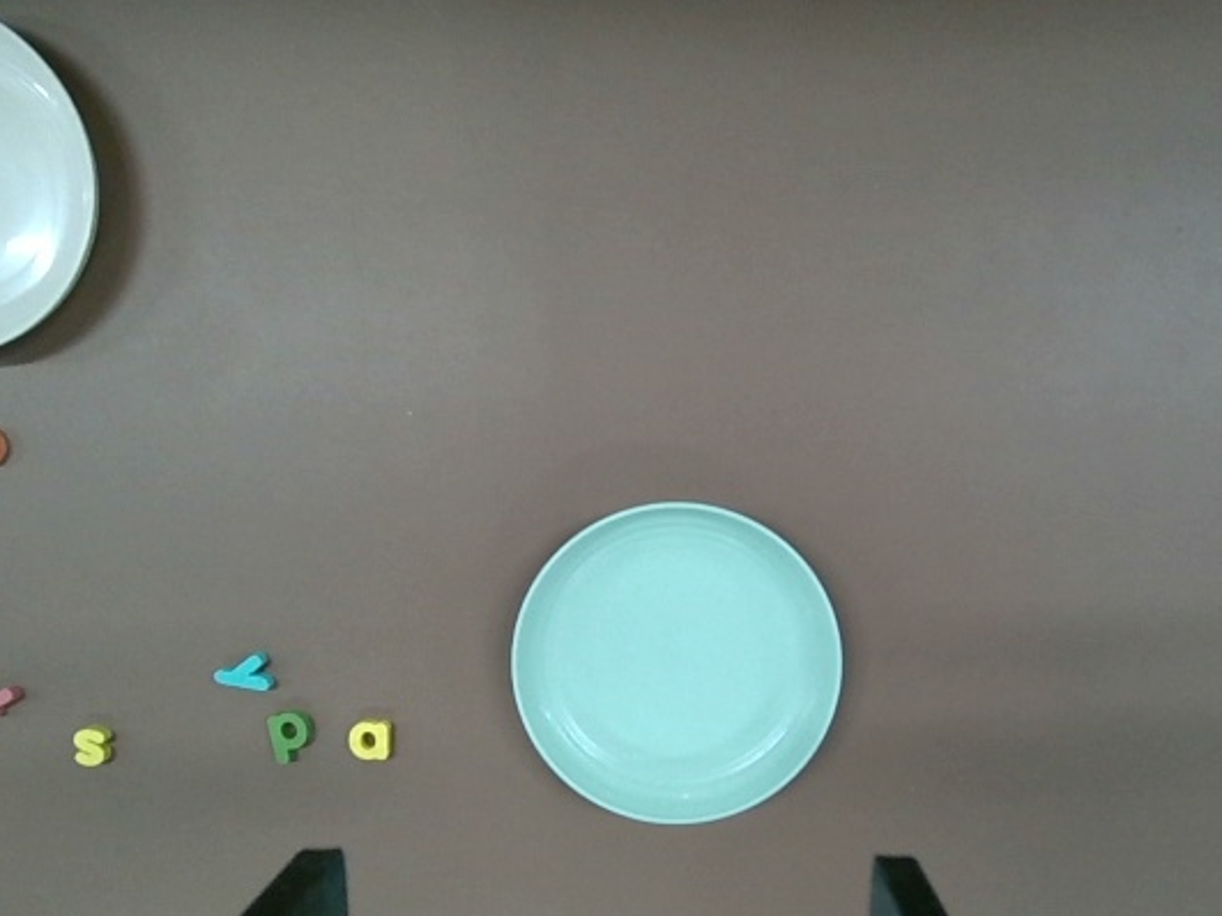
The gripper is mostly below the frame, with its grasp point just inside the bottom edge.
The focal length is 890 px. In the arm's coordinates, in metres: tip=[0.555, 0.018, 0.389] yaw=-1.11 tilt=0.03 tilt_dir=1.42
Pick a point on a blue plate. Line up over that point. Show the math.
Blue plate: at (677, 652)
Where the gripper would land: (668, 587)
Offset right in the picture ~ 0.005 m
Offset up in the picture ~ -0.042 m
Picture right, in the arm's axes = (cos(yaw), sin(yaw)) = (cos(-1.11), sin(-1.11)) = (0.445, -0.896)
Picture up, in the arm's axes = (-sin(yaw), cos(yaw)) = (0.896, 0.445)
Move = offset right * picture right + offset up * picture up = 0.005 * (0.445, -0.896) + (-0.042) * (0.896, 0.445) = (-0.035, -0.023) m
Goal = tip + move = (0.555, 0.018) + (-0.035, -0.023) = (0.520, -0.005) m
Length of the move = sqrt((-0.035)**2 + (-0.023)**2) = 0.042 m
Lined up before moving (within 0.02 m)? 0.042 >= 0.02, so no
